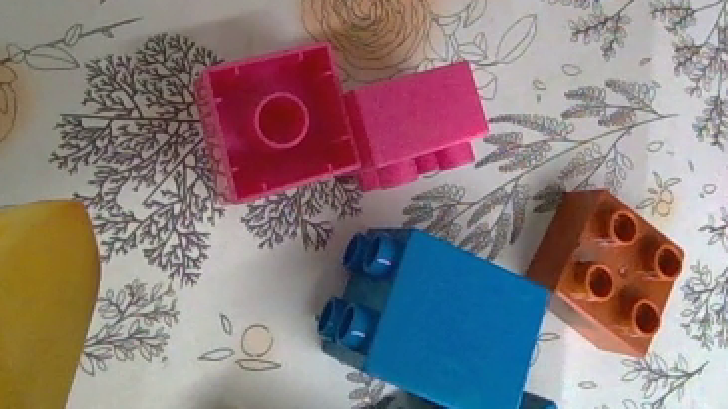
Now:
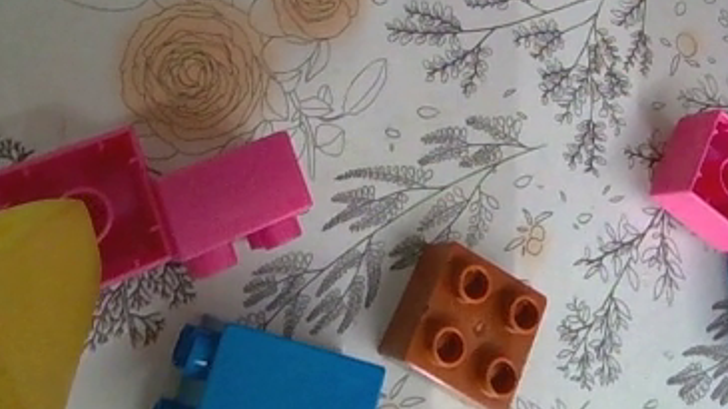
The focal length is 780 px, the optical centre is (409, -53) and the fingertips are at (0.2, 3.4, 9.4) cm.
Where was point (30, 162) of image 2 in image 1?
[238, 63]
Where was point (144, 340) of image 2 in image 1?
[315, 245]
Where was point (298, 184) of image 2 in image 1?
[477, 112]
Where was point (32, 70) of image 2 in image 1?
out of view
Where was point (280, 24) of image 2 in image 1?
out of view
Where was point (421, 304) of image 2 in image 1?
[570, 242]
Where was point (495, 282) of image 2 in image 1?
[641, 229]
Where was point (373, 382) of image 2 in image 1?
[541, 302]
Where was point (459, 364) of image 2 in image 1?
[608, 300]
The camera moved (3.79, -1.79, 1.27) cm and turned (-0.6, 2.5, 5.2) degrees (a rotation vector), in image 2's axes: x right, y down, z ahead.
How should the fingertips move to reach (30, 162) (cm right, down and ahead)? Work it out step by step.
Same point in image 1: (238, 63)
Lens distortion: small
With the camera's turn undone = (238, 63) rotated by (0.6, -2.5, -5.2) degrees = (213, 73)
Disparity in x = 213 - 30 = 183 px
Pixels from centre = 213 - 409 = -196 px
Depth = (focal length × move right - pixels from centre × move ahead) / disparity = (780 × 3.79 - (-196) × 1.27) / 183 = (2956.2 - (-248.92)) / 183 = 3205.12 / 183 = 17.5 cm
Right of the camera = (x - centre x) × depth / focal length = (30 - 409) × 17.5 / 780 = -8.5 cm
Down from the camera = (y - centre y) × depth / focal length = (162 - (-53)) × 17.5 / 780 = 4.8 cm
From the fingertips = (right, down, depth) - fingertips = (-8.5, 4.8, 17.5) - (0.2, 3.4, 9.4) = (-8.7, 1.4, 8.1) cm
Is that point where the fingertips would close? no
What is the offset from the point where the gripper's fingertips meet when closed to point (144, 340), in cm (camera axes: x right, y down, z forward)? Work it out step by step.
Same point in image 1: (315, 245)
Lens distortion: small
With the camera's turn undone = (315, 245) rotated by (0.6, -2.5, -5.2) degrees = (308, 246)
Disparity in x = 308 - 144 = 164 px
Pixels from centre = 308 - 409 = -101 px
Depth = (focal length × move right - pixels from centre × move ahead) / disparity = (780 × 3.79 - (-101) × 1.27) / 164 = (2956.2 - (-128.27)) / 164 = 3084.47 / 164 = 18.8 cm
Right of the camera ≈ -6.5 cm
Down from the camera ≈ 9.6 cm
From the fingertips = (right, down, depth) - fingertips = (-6.5, 9.6, 18.8) - (0.2, 3.4, 9.4) = (-6.7, 6.2, 9.4) cm
Is that point where the fingertips would close? no
